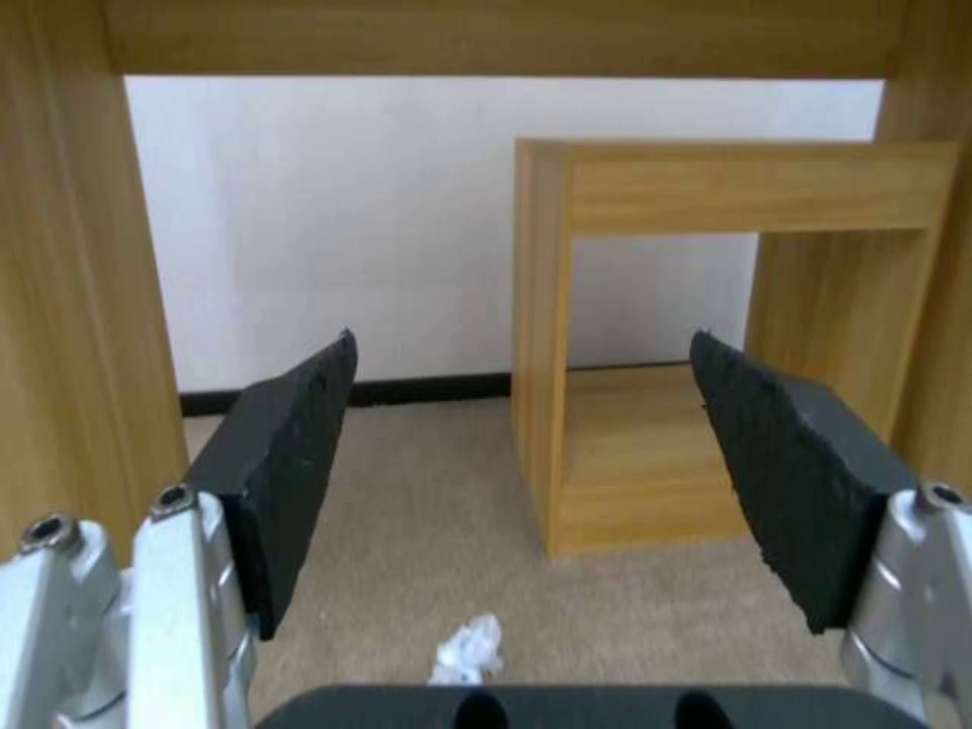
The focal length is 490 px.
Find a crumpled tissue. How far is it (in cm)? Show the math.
Pixel: (468, 648)
Edge pixels: (437, 650), (500, 650)
Apparent size = 500 - 437 = 63 px
True size ≈ 7.4 cm
Depth = focal length * true size / apparent size = 490 * 7.4 / 63 = 57.6 cm
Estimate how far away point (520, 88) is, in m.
1.040
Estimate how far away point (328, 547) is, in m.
0.789
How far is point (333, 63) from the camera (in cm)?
74.8
